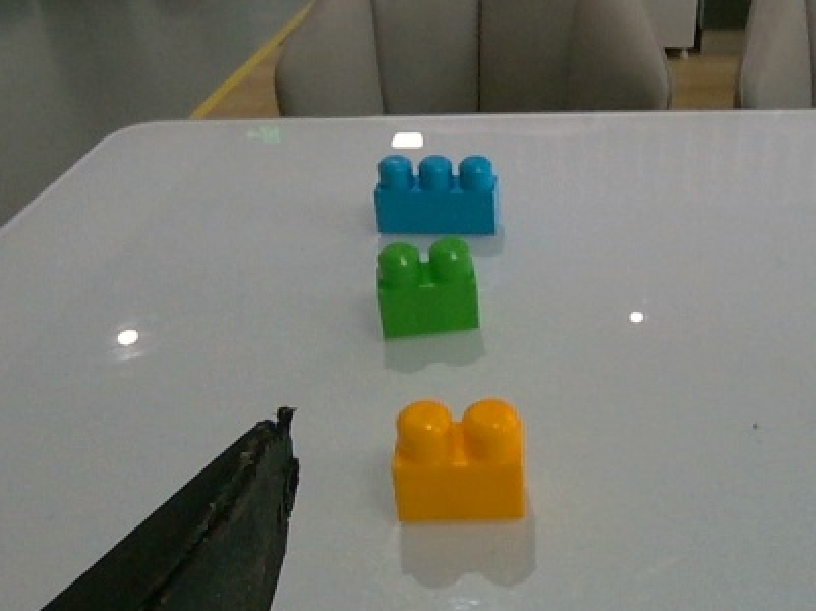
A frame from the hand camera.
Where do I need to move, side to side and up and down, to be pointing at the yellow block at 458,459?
Correction is 4.2 cm left and 21.3 cm down.

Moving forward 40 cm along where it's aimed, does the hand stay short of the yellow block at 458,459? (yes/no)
No

